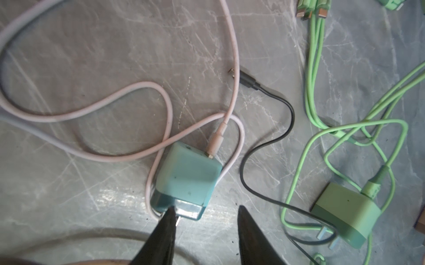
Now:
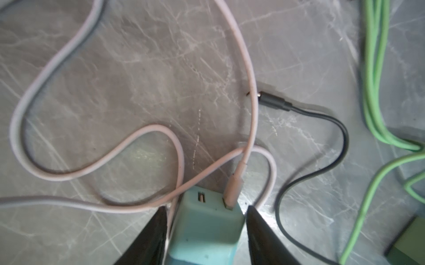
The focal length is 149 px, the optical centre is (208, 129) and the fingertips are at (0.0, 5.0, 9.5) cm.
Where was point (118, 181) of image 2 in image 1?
[104, 131]
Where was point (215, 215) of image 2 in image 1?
[200, 159]
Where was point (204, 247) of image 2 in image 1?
[188, 185]
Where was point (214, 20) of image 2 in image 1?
[210, 6]
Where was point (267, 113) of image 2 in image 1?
[242, 90]
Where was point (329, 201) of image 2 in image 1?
[278, 167]
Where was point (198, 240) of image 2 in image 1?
[184, 179]
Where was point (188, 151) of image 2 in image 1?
[176, 112]
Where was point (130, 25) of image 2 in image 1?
out of view
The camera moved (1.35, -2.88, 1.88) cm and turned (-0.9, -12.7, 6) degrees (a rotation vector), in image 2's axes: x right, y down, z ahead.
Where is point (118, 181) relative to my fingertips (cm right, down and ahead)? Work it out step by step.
In image 1: (104, 131)
Lens distortion: small
Without the rotation = (104, 131) rotated by (0.9, 12.7, -6) degrees = (148, 137)
Parallax in y = 137 - 181 = -44 px
Pixels from centre = 137 - 129 = 8 px
Depth = (focal length × move down - pixels from centre × move ahead) / parallax = (149 × (-2.88) - 8 × 1.88) / (-44) = (-429.12 - 15.04) / (-44) = -444.16 / (-44) = 10.1 cm
Right of the camera ≈ -6.0 cm
Down from the camera ≈ 3.3 cm
From the fingertips = (right, down, depth) - fingertips = (-6.0, 3.3, 10.1) - (0.0, 5.0, 9.5) = (-6.0, -1.7, 0.6) cm
Between the fingers? no
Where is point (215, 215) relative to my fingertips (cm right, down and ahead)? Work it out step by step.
In image 1: (200, 159)
Lens distortion: small
Without the rotation = (200, 159) rotated by (0.9, 12.7, -6) degrees = (236, 156)
Parallax in y = 156 - 215 = -59 px
Pixels from centre = 156 - 129 = 27 px
Depth = (focal length × move down - pixels from centre × move ahead) / parallax = (149 × (-2.88) - 27 × 1.88) / (-59) = (-429.12 - 50.76) / (-59) = -479.88 / (-59) = 8.1 cm
Right of the camera ≈ 0.4 cm
Down from the camera ≈ 4.4 cm
From the fingertips = (right, down, depth) - fingertips = (0.4, 4.4, 8.1) - (0.0, 5.0, 9.5) = (0.4, -0.6, -1.4) cm
Between the fingers? maybe
